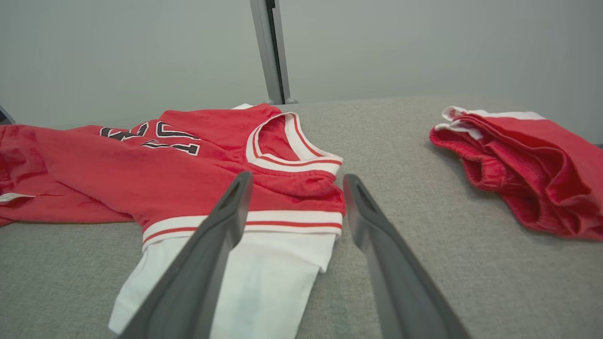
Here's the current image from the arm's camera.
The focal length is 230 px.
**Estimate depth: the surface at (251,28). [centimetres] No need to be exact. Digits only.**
56

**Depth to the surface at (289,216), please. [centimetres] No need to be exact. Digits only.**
18

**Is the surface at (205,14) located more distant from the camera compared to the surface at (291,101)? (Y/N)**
N

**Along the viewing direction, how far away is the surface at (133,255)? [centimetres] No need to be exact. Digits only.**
18

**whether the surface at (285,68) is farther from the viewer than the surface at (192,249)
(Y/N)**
Y

